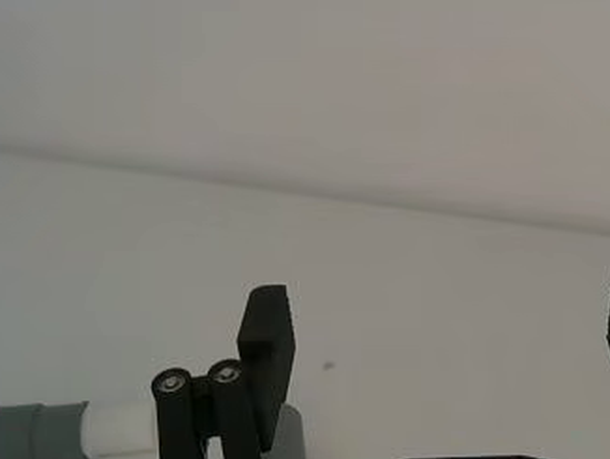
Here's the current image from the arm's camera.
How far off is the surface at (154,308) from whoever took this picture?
I'd say 435 mm.
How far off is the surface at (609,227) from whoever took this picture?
I'd say 458 mm.
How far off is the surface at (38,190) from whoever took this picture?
I'd say 557 mm.
